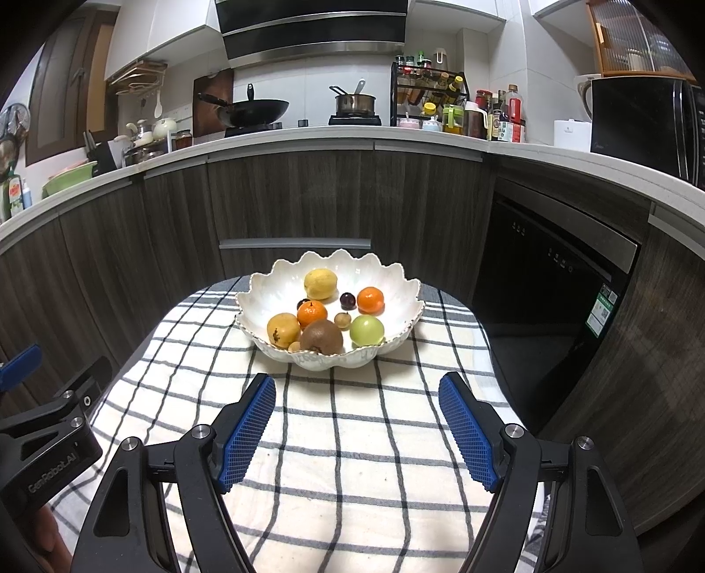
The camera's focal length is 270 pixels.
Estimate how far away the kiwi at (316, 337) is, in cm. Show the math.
Real size ≈ 5.6 cm
Edges: (299, 340), (341, 335)
Apparent size = √((341 − 299)² + (340 − 335)²) = 42 px
Distance = focal length × real size / apparent size = 270 × 5.6 / 42 = 36.0 cm
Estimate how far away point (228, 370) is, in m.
0.352
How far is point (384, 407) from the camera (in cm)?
31.0
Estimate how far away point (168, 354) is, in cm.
36.3
